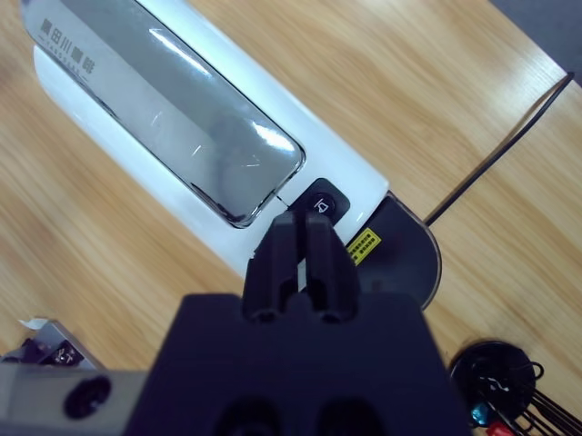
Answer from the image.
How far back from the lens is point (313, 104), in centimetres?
34.7 cm
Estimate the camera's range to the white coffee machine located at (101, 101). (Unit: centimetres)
13.3 cm
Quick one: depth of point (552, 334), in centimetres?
33.7 cm
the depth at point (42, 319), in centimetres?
36.0 cm
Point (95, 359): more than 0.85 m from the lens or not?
nope
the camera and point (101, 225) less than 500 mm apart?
yep
